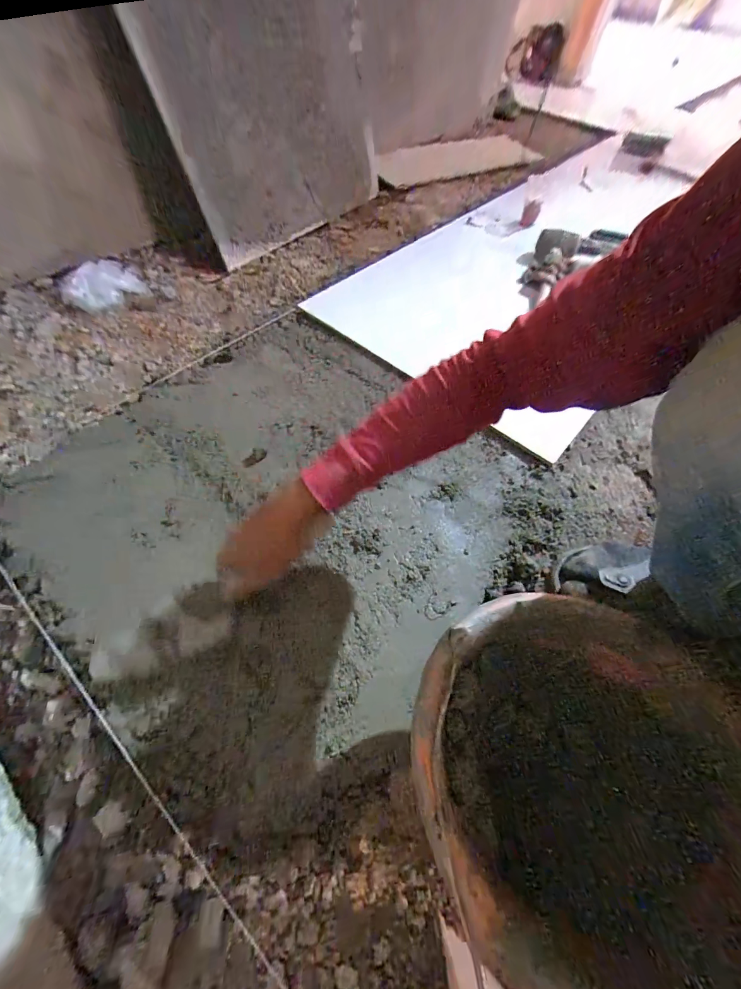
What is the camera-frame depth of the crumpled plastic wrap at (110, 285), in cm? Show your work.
Edge pixels: (61, 299), (139, 275)
Physical span across the line of sight ≈ 17.5 cm
Span in pixels = √((139 - 61)² + (299 - 275)²) = 82 px
Focal length ≈ 360 px
Distance from the camera = focal length · physical span / span in pixels = 360 · 17.5 / 82 = 76.8 cm
